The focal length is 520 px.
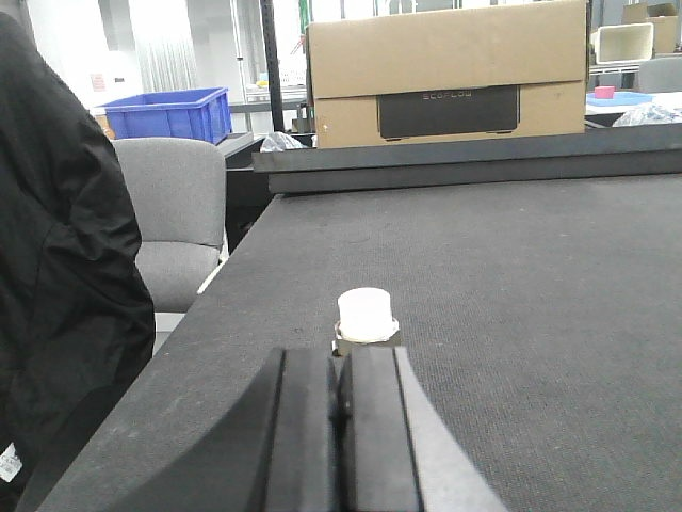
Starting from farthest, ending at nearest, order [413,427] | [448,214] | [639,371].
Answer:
[448,214], [639,371], [413,427]

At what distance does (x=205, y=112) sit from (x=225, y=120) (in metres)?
0.26

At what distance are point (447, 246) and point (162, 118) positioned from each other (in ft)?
3.74

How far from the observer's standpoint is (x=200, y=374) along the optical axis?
423mm

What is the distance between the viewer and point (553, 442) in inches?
12.51

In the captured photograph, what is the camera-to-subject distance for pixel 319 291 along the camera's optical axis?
555 mm

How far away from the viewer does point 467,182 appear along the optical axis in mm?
928

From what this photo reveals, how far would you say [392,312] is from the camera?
1.633ft

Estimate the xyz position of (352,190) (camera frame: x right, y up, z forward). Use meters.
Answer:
(0.043, 0.077, 0.955)

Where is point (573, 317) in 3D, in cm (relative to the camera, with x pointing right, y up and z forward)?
(21.3, -7.4, 46.0)

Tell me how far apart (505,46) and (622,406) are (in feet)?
2.25

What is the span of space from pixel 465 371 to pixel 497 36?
2.168 ft

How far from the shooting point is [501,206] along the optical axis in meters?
0.79

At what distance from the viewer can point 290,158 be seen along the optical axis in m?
0.92

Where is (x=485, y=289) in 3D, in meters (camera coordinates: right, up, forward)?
(0.156, -0.057, 0.526)

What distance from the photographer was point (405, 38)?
0.88m

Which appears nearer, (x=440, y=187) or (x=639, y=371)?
(x=639, y=371)

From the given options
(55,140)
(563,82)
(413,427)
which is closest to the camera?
(413,427)

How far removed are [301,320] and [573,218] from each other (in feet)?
1.41

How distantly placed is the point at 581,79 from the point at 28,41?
830 mm

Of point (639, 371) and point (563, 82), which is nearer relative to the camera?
point (639, 371)

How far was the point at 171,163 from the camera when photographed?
1178 mm
